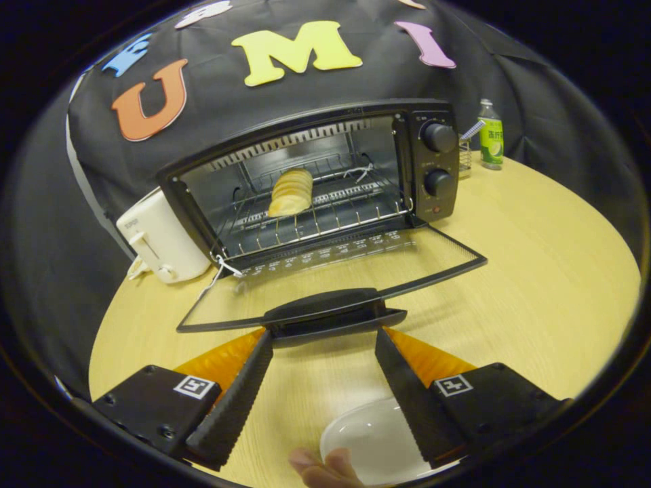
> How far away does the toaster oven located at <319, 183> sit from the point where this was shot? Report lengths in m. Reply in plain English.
That's 0.377 metres.
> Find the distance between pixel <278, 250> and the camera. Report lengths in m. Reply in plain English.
I'd estimate 0.266 metres.
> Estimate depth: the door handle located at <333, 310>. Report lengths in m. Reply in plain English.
It's about 0.133 metres away.
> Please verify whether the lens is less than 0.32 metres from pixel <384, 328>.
Yes.
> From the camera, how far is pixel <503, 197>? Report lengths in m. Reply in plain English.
0.299 metres, roughly.
